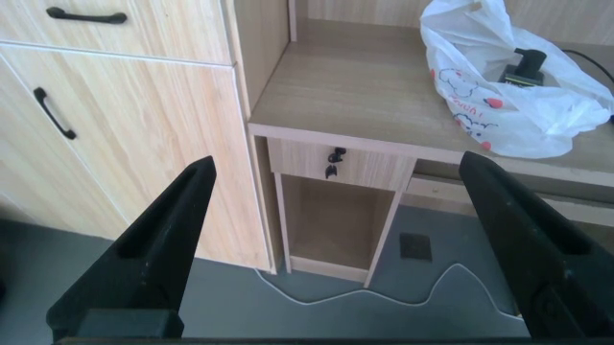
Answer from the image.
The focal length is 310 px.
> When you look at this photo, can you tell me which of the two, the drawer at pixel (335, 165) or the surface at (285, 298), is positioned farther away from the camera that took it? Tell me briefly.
It's the surface at (285, 298).
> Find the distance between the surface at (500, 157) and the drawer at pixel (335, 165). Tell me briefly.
My estimate is 286 mm.
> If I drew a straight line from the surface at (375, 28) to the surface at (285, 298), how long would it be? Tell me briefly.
approx 834 mm
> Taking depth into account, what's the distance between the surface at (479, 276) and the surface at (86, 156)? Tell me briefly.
About 1198 mm, straight-line.
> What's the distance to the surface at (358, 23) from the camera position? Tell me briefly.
The camera is 818 mm from the surface at (358, 23).
